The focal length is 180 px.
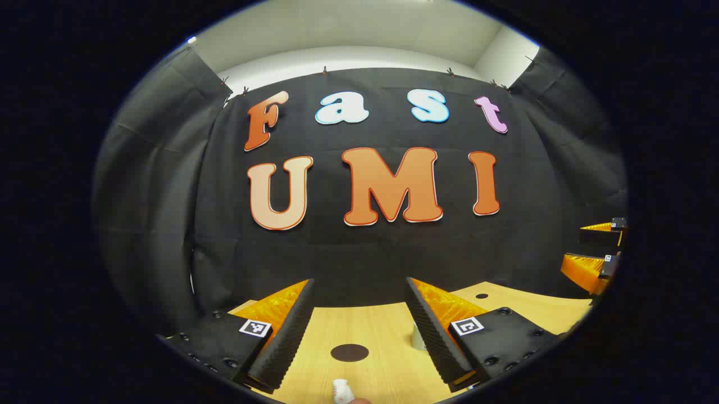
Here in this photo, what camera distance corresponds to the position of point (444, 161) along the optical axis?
2.159 ft

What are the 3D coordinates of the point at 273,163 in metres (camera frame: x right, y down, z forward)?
(-0.358, -0.200, 0.663)

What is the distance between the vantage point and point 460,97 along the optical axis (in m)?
0.681

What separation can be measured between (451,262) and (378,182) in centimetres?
46.8

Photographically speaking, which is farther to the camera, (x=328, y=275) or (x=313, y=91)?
(x=313, y=91)

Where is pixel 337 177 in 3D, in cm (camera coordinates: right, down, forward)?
(-8.1, -11.9, 64.7)

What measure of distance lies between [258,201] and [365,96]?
715 mm

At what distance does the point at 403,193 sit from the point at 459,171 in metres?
0.273

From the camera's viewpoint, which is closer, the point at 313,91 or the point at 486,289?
the point at 486,289

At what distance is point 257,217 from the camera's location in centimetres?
63.7

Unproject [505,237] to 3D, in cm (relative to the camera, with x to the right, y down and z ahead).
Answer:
(64.4, 15.5, 58.8)

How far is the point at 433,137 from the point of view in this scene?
68.0 centimetres

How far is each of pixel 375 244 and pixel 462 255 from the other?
0.367 m

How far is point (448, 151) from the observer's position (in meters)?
0.663

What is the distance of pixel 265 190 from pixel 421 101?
2.779ft

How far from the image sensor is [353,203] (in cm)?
63.5

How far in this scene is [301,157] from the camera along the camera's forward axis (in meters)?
0.656

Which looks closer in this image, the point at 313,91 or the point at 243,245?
the point at 243,245

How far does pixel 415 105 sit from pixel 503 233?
773mm

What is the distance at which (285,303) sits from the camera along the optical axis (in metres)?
0.095

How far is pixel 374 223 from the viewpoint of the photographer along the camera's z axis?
63.2cm
